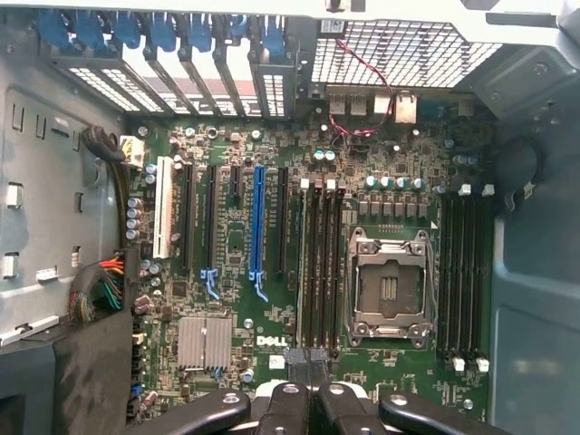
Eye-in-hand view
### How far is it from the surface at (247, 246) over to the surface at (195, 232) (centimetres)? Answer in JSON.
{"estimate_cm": 4.8}

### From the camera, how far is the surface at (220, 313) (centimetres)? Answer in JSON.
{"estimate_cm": 31.1}

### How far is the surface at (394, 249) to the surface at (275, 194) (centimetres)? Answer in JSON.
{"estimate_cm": 11.4}

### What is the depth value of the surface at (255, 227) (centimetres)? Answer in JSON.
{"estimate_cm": 30.7}

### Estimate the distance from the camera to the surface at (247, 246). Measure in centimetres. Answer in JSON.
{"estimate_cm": 31.4}

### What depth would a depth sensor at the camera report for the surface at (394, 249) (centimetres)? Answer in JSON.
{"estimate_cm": 30.8}

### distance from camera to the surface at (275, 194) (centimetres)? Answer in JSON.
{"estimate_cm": 31.5}

